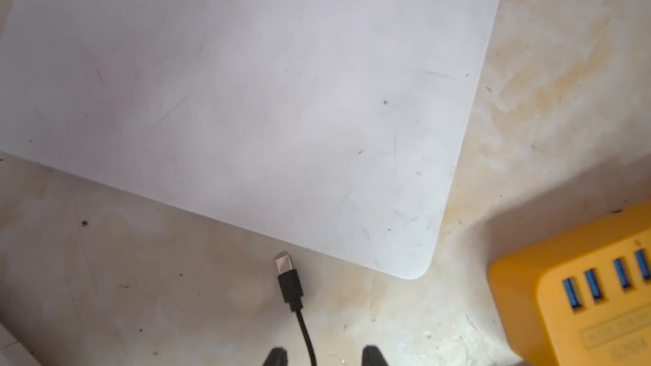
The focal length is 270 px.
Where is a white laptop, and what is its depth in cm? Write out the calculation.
Position in the image: (244, 113)
Opposite edges: (12, 4), (466, 125)
Apparent size = sqrt((466 - 12)^2 + (125 - 4)^2) = 470 px
Real size ≈ 21.1 cm
Depth = focal length * real size / apparent size = 270 * 21.1 / 470 = 12.1 cm
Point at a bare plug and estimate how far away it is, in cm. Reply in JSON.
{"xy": [288, 276], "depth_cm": 12.8}
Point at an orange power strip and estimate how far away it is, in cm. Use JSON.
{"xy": [604, 312], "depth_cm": 10.8}
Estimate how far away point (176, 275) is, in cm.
13.3
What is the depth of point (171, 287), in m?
0.133
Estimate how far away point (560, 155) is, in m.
0.140
